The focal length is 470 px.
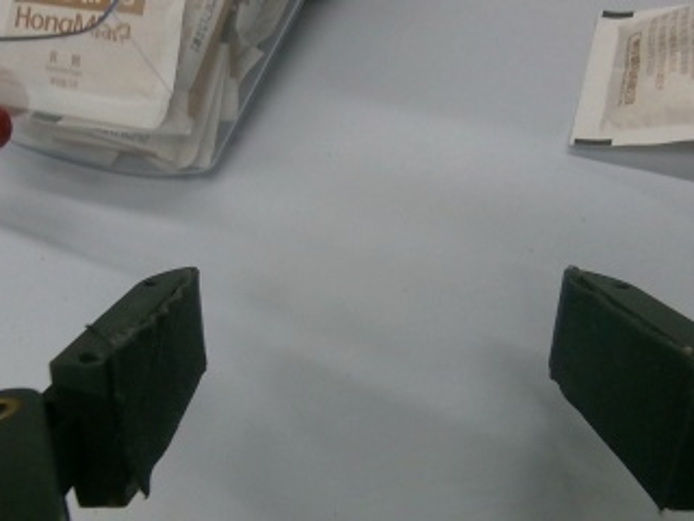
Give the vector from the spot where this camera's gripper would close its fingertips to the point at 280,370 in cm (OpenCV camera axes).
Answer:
(-2.3, 2.2, 1.0)

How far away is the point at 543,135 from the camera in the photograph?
0.490ft

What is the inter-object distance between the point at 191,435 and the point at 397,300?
63 mm

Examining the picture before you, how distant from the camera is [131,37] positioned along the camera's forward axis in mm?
129

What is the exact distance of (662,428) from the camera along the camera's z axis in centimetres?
6.8

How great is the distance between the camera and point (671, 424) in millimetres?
66

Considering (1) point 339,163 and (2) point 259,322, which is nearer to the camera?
(2) point 259,322

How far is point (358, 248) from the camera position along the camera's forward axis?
137 mm

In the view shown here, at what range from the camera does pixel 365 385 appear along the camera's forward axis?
119 millimetres

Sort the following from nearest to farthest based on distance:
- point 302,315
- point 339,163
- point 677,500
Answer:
1. point 677,500
2. point 302,315
3. point 339,163

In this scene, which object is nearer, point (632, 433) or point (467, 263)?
point (632, 433)

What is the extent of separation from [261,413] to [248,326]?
0.078 feet

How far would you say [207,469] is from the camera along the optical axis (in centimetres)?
11.3

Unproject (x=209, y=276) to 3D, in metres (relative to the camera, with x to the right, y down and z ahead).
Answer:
(-0.041, 0.005, 0.138)

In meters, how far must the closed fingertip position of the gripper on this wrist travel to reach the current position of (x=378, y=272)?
0.02

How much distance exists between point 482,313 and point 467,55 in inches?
3.96

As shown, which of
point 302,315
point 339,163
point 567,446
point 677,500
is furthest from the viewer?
point 339,163

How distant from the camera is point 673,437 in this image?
0.217 ft

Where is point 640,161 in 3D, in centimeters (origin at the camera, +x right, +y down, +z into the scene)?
(8.6, -2.9, 14.0)

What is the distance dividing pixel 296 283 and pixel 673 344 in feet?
0.29

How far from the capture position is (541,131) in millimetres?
150

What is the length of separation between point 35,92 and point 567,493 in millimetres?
174

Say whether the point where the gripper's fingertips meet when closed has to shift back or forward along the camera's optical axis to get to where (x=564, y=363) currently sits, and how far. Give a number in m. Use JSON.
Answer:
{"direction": "back", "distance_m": 0.023}

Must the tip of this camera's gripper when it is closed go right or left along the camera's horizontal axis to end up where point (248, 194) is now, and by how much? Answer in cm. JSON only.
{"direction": "left", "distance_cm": 3.7}

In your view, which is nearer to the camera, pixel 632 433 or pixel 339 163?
pixel 632 433

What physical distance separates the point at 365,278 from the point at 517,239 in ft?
0.14

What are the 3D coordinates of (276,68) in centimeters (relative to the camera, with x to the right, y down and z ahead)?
(-2.7, -7.3, 17.9)
